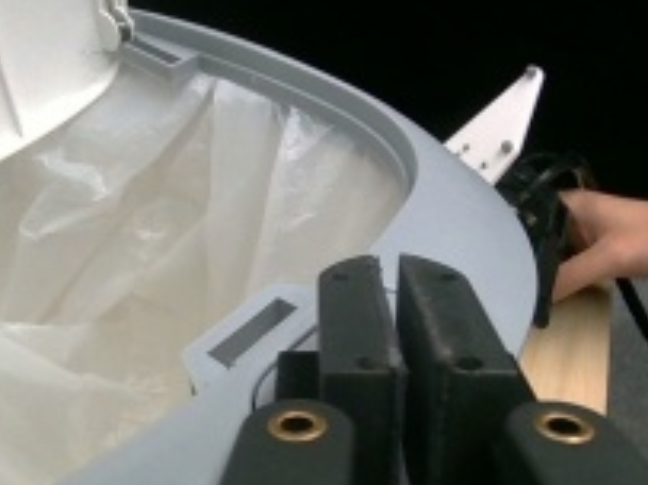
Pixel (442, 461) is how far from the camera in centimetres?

7.9 centimetres

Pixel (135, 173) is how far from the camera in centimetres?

24.3 centimetres

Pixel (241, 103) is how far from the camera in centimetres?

23.0 centimetres

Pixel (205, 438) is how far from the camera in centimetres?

8.5 centimetres

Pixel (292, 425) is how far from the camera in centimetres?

7.3 centimetres

